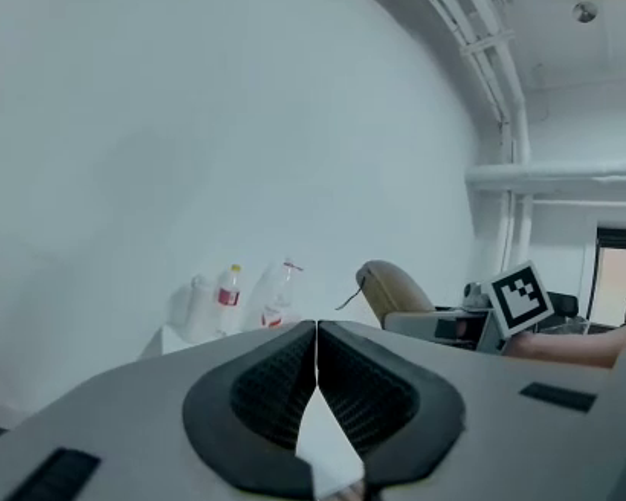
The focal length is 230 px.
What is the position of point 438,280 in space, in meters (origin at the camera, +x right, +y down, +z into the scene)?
(0.979, 0.257, 1.693)

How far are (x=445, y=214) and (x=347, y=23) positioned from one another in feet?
4.80

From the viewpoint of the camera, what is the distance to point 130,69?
44.4 centimetres

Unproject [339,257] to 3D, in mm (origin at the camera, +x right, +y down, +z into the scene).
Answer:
(120, 32, 1040)

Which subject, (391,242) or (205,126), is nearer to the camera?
(205,126)

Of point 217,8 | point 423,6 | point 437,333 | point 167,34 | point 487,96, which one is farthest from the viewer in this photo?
point 487,96

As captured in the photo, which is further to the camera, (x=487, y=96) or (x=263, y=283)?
(x=487, y=96)

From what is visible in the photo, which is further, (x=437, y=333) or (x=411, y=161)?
(x=411, y=161)

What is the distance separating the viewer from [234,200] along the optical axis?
730mm

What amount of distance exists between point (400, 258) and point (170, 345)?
1.20m

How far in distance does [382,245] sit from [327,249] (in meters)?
0.38

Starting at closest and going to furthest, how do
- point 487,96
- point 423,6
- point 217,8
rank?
point 217,8, point 423,6, point 487,96

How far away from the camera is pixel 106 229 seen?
52.4 cm

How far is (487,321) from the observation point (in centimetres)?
21.0

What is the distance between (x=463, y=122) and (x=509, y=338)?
231.0cm

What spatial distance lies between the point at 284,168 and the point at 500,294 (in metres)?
0.76

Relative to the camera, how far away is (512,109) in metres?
1.54

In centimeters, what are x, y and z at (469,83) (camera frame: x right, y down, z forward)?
(173.5, -175.1, 179.3)

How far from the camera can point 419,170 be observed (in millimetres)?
1327

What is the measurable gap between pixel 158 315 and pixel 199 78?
771mm

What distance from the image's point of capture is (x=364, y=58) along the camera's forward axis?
934mm

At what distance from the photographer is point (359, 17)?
86.9 cm

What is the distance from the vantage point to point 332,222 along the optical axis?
98.2 centimetres
